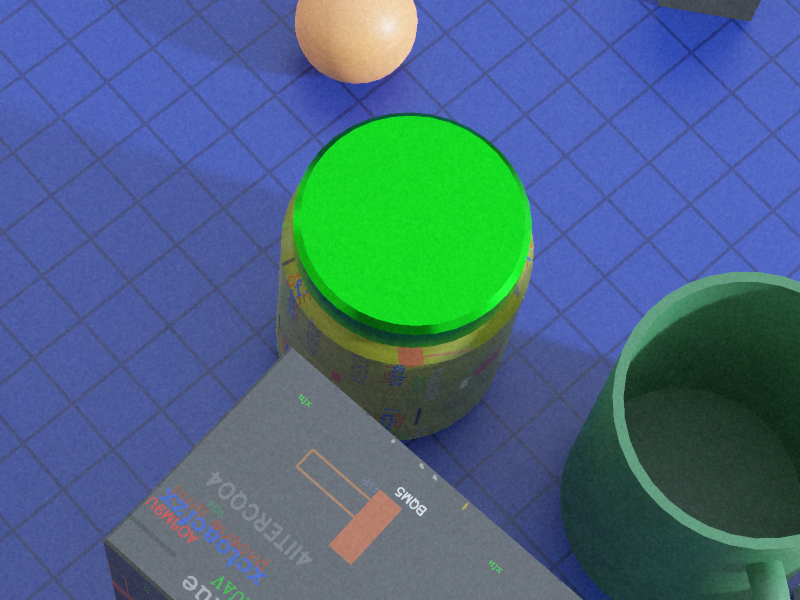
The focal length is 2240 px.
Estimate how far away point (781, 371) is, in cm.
67.0
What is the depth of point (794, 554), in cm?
60.4
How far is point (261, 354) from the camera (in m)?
0.708
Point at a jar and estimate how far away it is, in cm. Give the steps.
Pixel: (405, 268)
Endpoints: (282, 227), (517, 313)
Span in the image = sqrt((517 - 282)^2 + (313 - 227)^2) = 250 px
Real span ≈ 7.1 cm
Depth = focal length * real span / span in the image = 2240 * 7.1 / 250 = 63.6 cm
